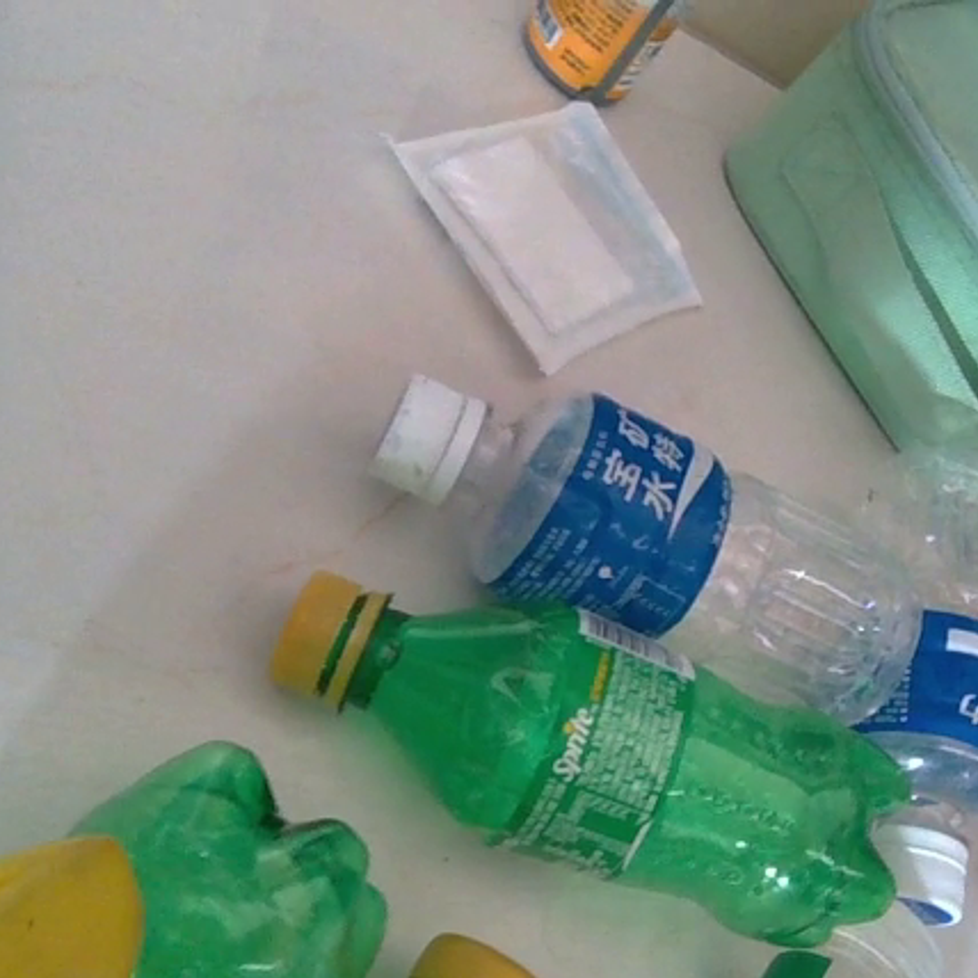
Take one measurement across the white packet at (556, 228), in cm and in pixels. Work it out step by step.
Physical size ≈ 9.3 cm
Edges: (491, 125), (621, 332)
Size in the image = √((621 - 491)² + (332 - 125)²) = 244 px
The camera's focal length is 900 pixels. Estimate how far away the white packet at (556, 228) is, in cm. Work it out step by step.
Depth = focal length × physical size / size in the image = 900 × 9.3 / 244 = 34.3 cm
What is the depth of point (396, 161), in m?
0.31
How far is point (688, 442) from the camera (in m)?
0.25
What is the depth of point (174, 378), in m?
0.24
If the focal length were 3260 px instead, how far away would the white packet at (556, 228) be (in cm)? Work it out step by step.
Depth = focal length × physical size / size in the image = 3260 × 9.3 / 244 = 124.3 cm
